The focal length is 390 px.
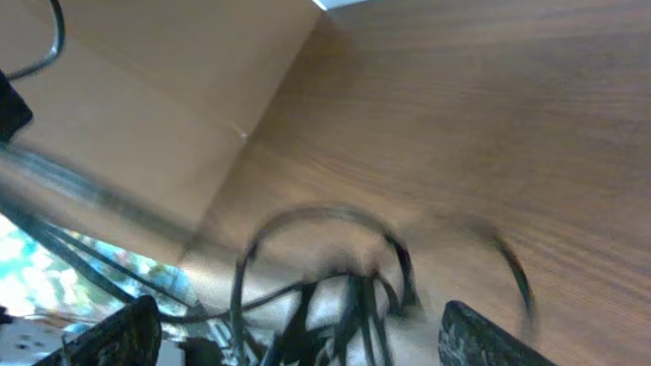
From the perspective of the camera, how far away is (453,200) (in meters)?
0.506

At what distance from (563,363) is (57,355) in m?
0.409

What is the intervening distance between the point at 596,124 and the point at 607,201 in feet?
0.299

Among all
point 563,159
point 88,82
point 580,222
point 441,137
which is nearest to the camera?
point 580,222

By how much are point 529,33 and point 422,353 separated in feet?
1.449

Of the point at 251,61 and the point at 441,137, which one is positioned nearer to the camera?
the point at 441,137

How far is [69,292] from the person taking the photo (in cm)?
229.4

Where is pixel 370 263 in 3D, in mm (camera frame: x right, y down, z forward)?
(62, 114, 556)

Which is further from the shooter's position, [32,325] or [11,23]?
[11,23]

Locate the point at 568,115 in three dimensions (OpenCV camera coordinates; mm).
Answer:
(275, -76, 449)

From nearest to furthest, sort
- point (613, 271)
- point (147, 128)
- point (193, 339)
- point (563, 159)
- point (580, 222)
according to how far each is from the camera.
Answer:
point (613, 271) → point (580, 222) → point (563, 159) → point (193, 339) → point (147, 128)

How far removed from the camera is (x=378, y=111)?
2.284ft

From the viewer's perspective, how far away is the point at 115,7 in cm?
80.1

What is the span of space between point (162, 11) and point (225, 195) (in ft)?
1.512

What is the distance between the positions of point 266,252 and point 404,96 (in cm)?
38.5

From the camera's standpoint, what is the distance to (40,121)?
77.9 cm

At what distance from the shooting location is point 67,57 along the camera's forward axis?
776 millimetres

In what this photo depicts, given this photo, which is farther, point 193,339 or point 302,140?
point 302,140

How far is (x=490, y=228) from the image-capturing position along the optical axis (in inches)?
17.94

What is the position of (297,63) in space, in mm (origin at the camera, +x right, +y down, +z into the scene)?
(-77, -322, 1034)

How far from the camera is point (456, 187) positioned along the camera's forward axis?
1.677 ft

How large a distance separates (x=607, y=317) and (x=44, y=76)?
98.8 centimetres

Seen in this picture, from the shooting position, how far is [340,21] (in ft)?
3.170
